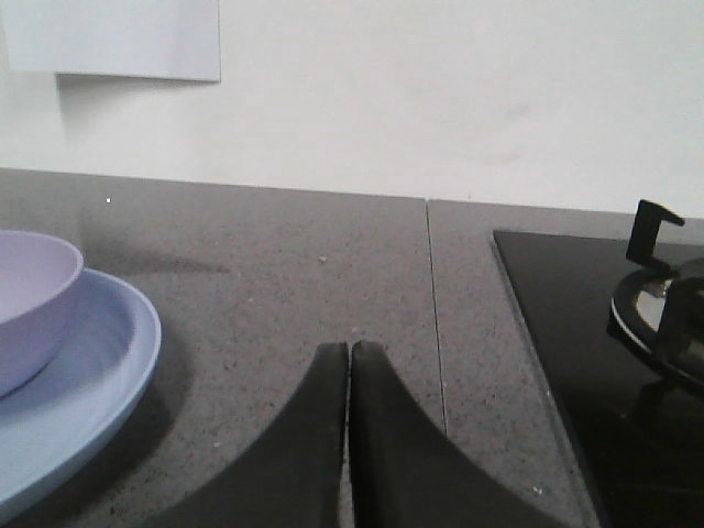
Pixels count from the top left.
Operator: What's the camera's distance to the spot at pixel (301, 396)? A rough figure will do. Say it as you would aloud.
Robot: nine centimetres
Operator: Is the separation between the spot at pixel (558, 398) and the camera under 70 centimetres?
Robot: yes
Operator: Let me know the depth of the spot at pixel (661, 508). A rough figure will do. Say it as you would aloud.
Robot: twenty-two centimetres
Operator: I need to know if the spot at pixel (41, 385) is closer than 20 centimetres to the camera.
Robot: no
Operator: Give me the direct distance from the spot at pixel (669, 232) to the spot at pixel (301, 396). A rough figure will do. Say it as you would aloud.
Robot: fifty-five centimetres
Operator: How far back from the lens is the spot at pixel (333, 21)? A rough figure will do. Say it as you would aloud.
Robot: fifty-five centimetres
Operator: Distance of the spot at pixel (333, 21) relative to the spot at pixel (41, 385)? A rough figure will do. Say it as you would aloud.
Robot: forty-three centimetres
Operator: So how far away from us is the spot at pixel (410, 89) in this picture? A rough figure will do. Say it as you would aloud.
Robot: fifty-seven centimetres
